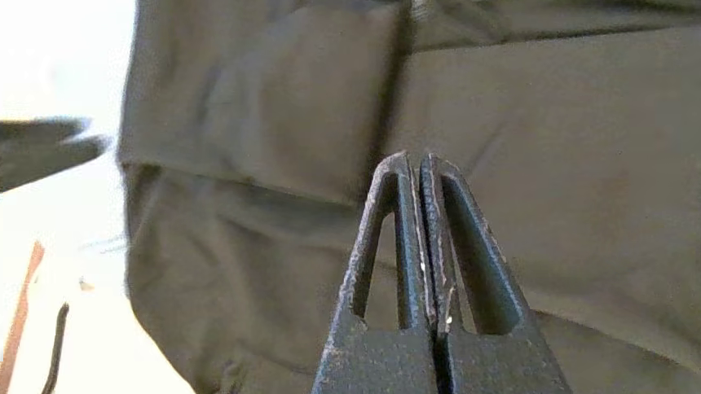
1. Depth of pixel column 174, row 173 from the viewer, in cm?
52.1 centimetres
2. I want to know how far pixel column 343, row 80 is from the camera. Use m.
0.437 metres
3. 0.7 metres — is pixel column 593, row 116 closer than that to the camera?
yes
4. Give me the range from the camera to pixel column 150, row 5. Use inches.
20.4 inches
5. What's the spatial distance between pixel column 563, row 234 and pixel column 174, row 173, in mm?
363 millimetres
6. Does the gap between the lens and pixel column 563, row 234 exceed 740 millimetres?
no
